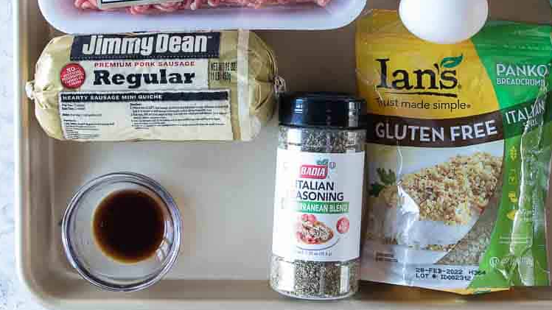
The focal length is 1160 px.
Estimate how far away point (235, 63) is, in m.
0.697
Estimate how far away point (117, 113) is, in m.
0.698
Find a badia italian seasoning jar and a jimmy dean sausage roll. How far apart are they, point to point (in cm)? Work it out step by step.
Badia italian seasoning jar: at (318, 196), depth ≈ 70.2 cm
Jimmy dean sausage roll: at (154, 85), depth ≈ 69.7 cm
Gap in the image plane ≈ 12.0 cm
Depth gap = 70.2 - 69.7 = 0.5 cm
Total distance = √(gap in the image plane² + depth gap²) = √(12.0² + 0.5²) = 12.0 cm
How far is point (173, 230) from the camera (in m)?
0.734
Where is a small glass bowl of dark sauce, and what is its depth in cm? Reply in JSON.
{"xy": [122, 232], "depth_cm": 73.8}
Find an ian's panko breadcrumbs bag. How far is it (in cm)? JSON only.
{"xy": [457, 153], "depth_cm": 73.8}
